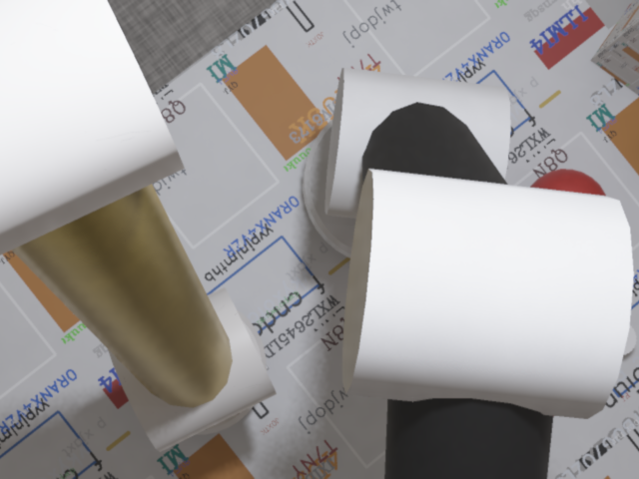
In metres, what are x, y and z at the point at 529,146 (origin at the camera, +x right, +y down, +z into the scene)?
(0.177, -0.079, 1.040)

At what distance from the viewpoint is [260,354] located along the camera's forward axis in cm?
97.5

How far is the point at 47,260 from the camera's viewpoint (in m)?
0.480

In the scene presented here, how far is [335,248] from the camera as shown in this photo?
3.318ft

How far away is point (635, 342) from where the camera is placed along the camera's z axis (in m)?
1.013

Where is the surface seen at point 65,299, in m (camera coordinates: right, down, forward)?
(-0.114, 0.027, 0.556)

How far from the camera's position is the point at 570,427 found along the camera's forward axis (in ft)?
3.353

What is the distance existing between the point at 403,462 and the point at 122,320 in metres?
0.145

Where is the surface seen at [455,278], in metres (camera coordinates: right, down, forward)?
(0.056, 0.016, 0.507)

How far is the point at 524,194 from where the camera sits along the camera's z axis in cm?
53.7

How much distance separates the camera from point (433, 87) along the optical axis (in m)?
0.815

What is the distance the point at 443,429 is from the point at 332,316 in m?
0.475

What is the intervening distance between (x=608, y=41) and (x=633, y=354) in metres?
0.262

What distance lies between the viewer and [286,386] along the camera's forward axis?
100.9 centimetres

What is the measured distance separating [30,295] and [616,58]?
20.26 inches

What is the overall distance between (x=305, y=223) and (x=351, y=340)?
479 mm

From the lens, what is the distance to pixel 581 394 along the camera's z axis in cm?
52.6
